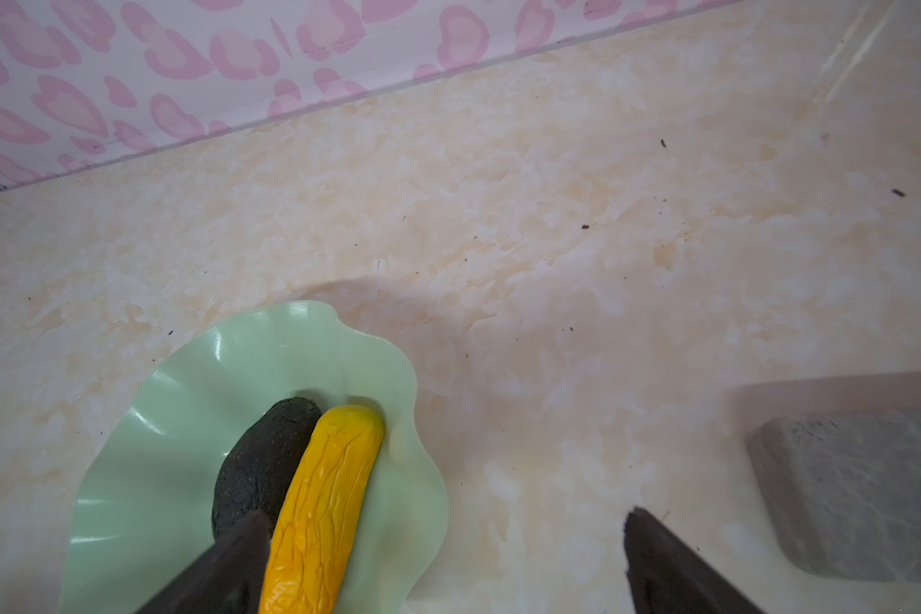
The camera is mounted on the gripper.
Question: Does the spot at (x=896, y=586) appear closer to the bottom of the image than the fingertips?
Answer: Yes.

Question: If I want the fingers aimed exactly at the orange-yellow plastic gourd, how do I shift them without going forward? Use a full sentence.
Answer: To point right at the orange-yellow plastic gourd, I need to shift 7 cm to the left and 11 cm down.

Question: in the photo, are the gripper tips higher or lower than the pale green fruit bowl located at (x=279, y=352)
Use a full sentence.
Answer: In the photo, the gripper tips appear lower than the pale green fruit bowl located at (x=279, y=352).

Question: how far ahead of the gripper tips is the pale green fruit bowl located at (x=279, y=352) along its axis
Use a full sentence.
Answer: Projected onto the approach axis, the distance from the fingertips to the pale green fruit bowl comes to 16 cm.

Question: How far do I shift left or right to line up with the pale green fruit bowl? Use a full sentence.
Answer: Relative to the jaws, the side-to-side position of the pale green fruit bowl is 11 cm to the left.

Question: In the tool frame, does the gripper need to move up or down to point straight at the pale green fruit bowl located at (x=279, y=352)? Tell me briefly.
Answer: You'd move down.

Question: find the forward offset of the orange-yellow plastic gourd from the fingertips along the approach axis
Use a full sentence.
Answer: To be level with the orange-yellow plastic gourd, the gripper must still advance 7 cm.

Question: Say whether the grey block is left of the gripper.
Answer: no

